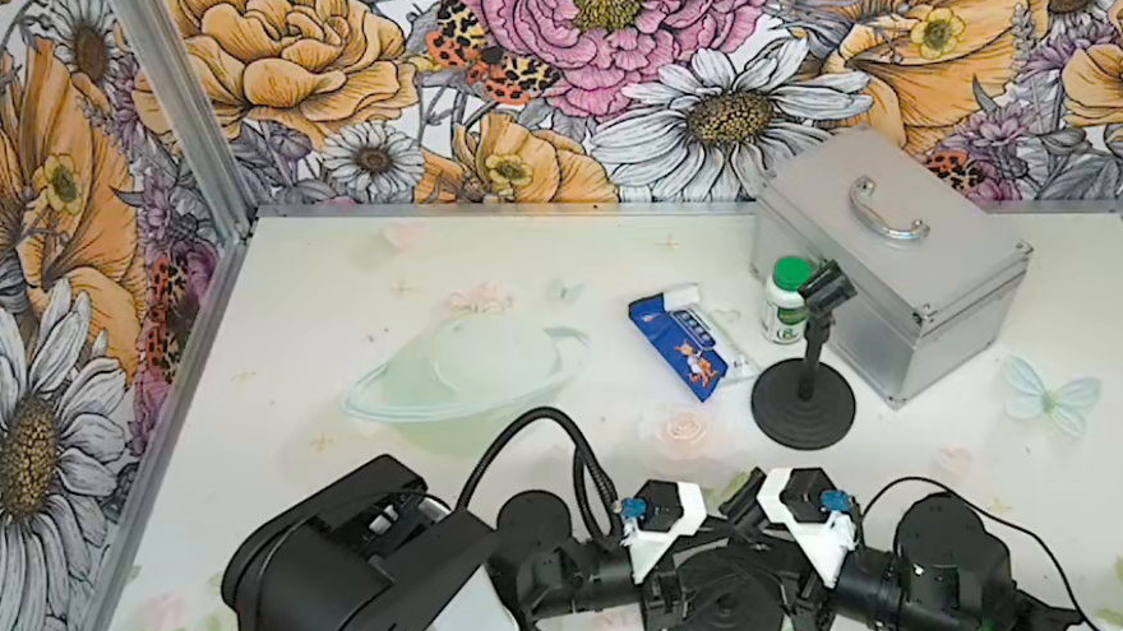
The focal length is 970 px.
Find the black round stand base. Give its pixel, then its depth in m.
(782, 413), 1.034 m
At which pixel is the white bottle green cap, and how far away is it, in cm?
(782, 319), 107.1 cm
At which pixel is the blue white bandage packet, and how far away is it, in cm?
(675, 320), 107.9 cm
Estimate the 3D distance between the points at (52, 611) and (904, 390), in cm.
85.2
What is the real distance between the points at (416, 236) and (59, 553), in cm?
51.8
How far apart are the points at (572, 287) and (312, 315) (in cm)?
30.6
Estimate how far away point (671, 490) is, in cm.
74.2
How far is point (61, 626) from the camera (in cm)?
91.6
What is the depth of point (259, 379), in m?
1.077
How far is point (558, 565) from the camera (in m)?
0.738
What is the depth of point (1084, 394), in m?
1.064
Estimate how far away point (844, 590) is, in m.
0.723
